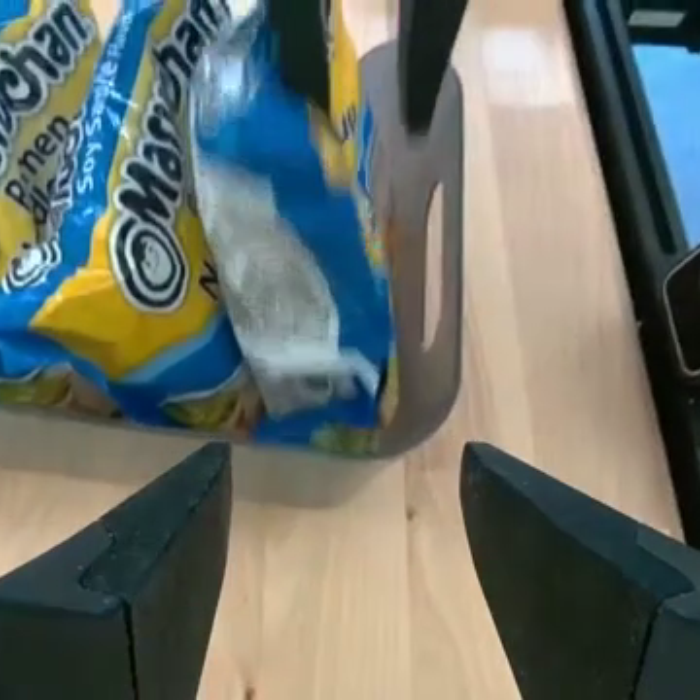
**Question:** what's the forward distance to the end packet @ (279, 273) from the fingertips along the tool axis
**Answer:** 2.9 centimeters

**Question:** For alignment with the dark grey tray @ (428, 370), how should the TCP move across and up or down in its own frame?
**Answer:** Right by 4.3 centimeters, down by 3.0 centimeters

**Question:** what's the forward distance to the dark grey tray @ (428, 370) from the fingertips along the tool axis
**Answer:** 12.3 centimeters

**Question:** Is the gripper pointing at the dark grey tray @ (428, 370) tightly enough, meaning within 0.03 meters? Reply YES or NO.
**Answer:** NO

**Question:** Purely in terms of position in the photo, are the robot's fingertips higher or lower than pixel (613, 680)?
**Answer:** Higher

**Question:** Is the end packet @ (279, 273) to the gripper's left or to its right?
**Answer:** Left

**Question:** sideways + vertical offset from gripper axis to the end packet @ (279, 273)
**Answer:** Left by 1.2 centimeters, up by 2.8 centimeters

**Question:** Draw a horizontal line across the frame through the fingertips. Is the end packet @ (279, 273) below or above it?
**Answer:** Above

